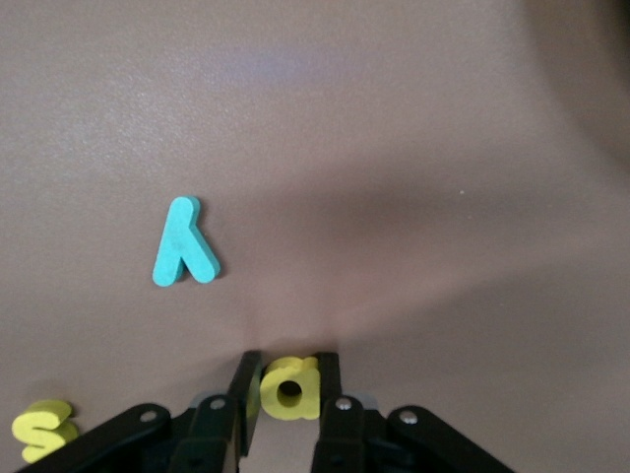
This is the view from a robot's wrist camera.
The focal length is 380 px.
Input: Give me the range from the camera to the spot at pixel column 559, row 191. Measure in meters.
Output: 0.144m.
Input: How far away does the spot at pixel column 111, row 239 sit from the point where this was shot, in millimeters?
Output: 147mm.
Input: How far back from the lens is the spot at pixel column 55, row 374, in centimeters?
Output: 15.8cm.
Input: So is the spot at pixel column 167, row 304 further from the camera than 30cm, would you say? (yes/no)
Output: No.
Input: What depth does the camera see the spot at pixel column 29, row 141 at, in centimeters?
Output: 14.0cm.
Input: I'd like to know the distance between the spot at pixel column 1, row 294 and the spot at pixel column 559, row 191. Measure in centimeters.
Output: 22.3cm.
